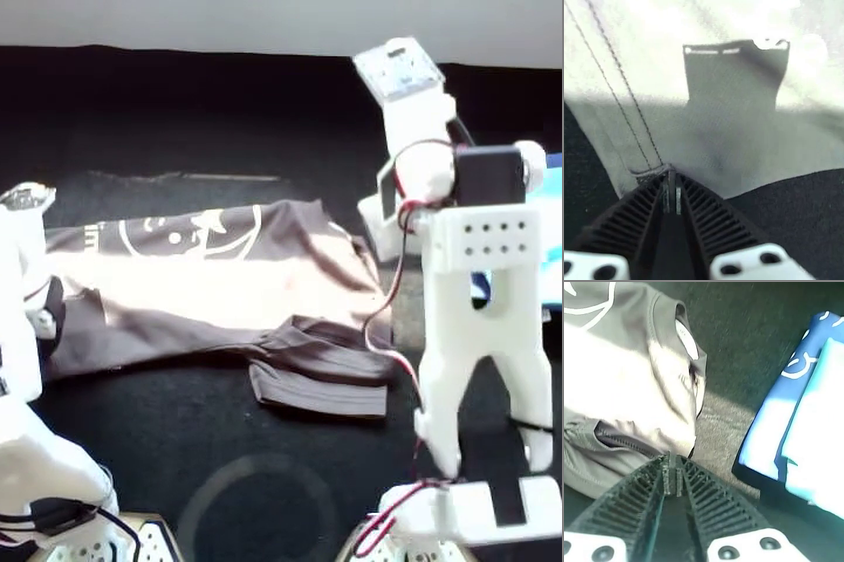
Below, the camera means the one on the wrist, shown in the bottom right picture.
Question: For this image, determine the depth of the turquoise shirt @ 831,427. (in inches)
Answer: I'd say 9.1 inches.

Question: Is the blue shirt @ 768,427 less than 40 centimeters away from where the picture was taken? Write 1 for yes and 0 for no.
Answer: 1

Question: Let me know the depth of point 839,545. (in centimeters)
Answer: It's 32.5 centimeters away.

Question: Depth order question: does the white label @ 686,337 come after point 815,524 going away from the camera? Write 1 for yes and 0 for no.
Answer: 0

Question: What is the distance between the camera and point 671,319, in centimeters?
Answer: Somewhere near 26.7 centimeters.

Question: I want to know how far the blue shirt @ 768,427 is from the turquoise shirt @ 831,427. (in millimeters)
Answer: 51 millimeters or so.

